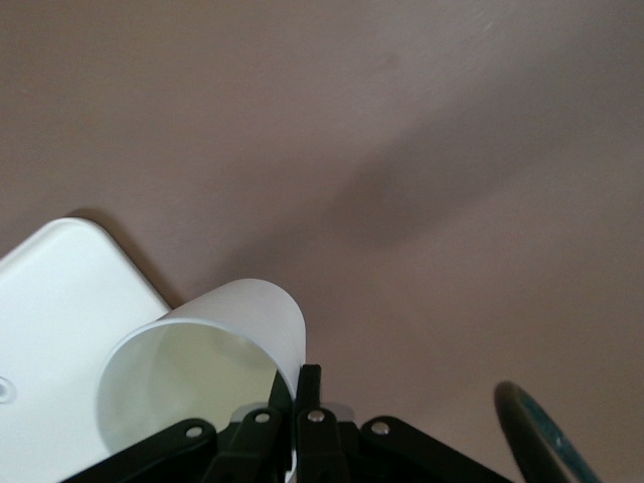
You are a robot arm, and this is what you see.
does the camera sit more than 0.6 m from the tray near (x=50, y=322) No
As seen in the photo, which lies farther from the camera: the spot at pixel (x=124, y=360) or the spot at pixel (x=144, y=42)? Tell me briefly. Looks like the spot at pixel (x=144, y=42).
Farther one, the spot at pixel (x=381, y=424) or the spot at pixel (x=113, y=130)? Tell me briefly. the spot at pixel (x=113, y=130)
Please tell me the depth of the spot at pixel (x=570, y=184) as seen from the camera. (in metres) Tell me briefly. The camera is 0.290 m from the spot at pixel (x=570, y=184).
